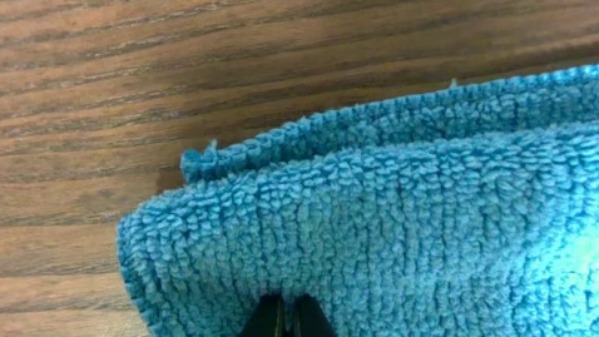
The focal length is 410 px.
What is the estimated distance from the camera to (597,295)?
86 millimetres

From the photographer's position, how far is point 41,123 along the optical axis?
9.6 cm

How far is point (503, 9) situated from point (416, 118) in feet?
0.105

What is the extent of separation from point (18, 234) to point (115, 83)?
0.046 meters

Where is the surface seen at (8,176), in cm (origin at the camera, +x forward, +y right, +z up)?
(9.8, -7.2, -0.2)

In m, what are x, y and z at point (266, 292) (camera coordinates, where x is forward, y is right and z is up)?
(0.088, -0.007, -0.027)

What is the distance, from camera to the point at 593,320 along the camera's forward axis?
8.6cm

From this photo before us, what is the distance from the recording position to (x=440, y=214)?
0.082 meters

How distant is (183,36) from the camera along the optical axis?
0.094 m

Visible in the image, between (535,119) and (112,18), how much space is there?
0.098 meters

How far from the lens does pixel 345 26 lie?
0.303 feet

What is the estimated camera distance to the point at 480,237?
8.3 cm

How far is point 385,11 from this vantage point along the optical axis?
9.2 cm

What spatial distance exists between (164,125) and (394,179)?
5.4cm

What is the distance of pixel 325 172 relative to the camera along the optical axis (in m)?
0.082

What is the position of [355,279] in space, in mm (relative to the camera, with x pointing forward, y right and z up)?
(88, 12, -24)

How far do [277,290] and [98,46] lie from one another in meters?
0.070

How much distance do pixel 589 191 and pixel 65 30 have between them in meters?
0.119
